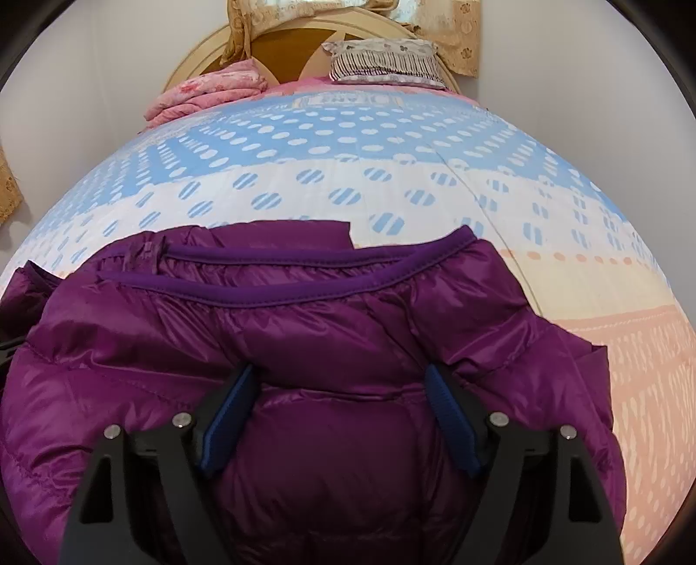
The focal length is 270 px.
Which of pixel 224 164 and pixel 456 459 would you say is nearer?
pixel 456 459

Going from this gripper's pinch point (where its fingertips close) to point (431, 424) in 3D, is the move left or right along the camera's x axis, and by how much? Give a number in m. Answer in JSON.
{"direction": "right", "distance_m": 0.033}

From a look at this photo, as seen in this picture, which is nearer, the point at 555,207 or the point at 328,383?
the point at 328,383

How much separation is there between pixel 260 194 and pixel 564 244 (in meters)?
0.270

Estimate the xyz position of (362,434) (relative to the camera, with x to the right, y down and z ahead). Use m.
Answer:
(0.008, 0.048, 0.085)

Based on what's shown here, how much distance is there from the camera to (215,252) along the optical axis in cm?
11.8

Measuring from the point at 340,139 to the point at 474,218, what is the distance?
21.7 cm

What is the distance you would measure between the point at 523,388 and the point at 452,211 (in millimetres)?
152

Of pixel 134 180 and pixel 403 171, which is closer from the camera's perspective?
pixel 403 171

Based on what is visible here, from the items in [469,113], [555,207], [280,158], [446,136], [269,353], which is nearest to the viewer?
[269,353]

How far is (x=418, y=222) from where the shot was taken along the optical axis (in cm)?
18.2

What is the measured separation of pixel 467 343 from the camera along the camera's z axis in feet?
0.323

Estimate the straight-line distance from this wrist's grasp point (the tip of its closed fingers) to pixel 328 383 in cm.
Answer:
3.1

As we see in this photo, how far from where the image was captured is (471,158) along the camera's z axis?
27.1cm

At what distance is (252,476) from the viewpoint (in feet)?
0.223

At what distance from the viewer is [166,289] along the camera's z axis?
0.345ft

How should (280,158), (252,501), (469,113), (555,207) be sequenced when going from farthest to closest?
1. (469,113)
2. (280,158)
3. (555,207)
4. (252,501)

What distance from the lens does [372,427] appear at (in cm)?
8.7

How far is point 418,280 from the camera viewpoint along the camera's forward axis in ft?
0.335

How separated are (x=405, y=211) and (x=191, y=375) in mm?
177

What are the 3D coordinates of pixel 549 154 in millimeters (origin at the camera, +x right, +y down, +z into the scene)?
(408, -276, 345)

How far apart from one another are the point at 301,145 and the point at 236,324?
286 millimetres

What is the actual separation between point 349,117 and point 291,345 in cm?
44.7

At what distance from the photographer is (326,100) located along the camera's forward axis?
21.26 inches

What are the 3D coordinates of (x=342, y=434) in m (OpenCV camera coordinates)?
(0.001, 0.048, 0.084)

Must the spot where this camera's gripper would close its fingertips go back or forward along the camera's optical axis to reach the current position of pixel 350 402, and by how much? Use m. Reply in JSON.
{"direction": "back", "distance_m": 0.031}

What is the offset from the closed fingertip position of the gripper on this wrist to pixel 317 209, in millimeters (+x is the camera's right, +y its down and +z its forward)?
(-18, -103, 67)
